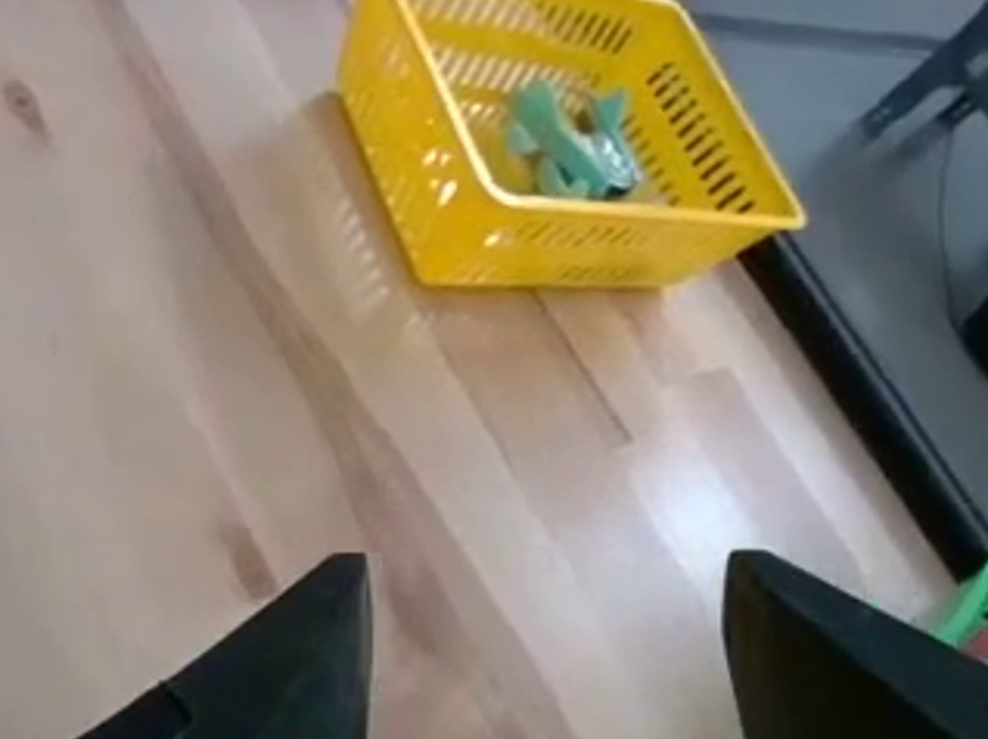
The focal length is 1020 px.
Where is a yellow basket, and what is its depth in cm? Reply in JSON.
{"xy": [476, 20], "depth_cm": 36.0}
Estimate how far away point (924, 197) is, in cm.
303.1
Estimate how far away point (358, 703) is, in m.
0.095
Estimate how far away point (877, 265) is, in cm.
267.0
